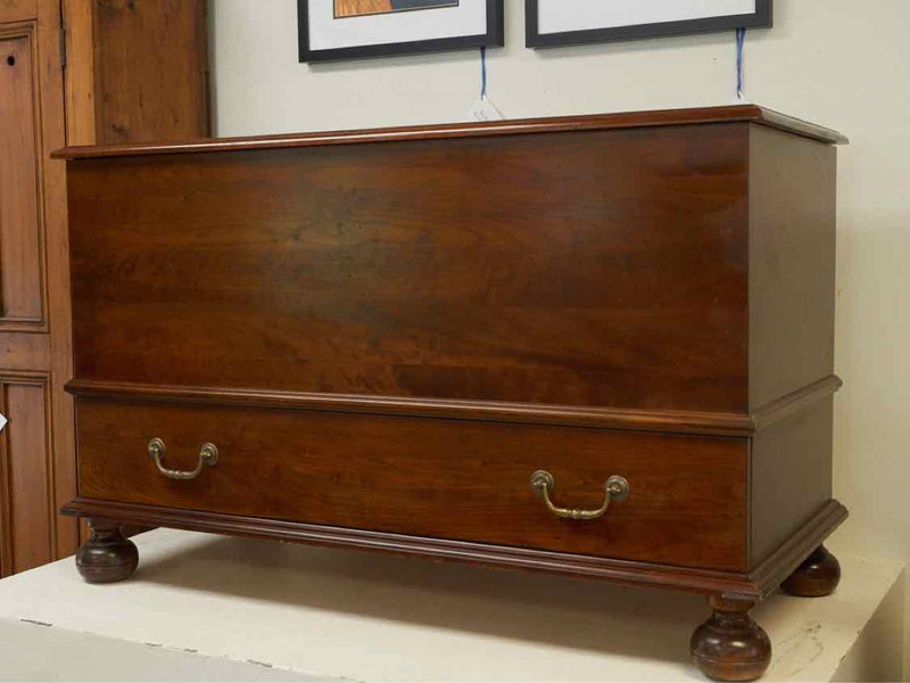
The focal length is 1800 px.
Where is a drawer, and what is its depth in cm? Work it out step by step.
Pixel: (431, 479)
Endpoints: (81, 447), (745, 507)
Size in pixels = sqrt((745 - 81)^2 + (507 - 447)^2) = 667 px
Real size: about 98.6 cm
Depth = focal length * real size / size in pixels = 1800 * 98.6 / 667 = 266.1 cm
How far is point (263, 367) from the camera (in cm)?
277.0
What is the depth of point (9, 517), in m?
3.353
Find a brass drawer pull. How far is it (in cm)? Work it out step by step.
Pixel: (610, 488)
Endpoints: (531, 490), (628, 496)
Size in pixels = sqrt((628 - 531)^2 + (496 - 490)^2) = 97 px
Real size: about 13.6 cm
Depth = focal length * real size / size in pixels = 1800 * 13.6 / 97 = 252.4 cm
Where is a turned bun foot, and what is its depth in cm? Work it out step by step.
Pixel: (106, 554)
Endpoints: (100, 519), (110, 582)
Size in pixels = sqrt((110 - 100)^2 + (582 - 519)^2) = 64 px
Real size: about 10.4 cm
Depth = focal length * real size / size in pixels = 1800 * 10.4 / 64 = 292.5 cm
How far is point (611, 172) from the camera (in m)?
2.509
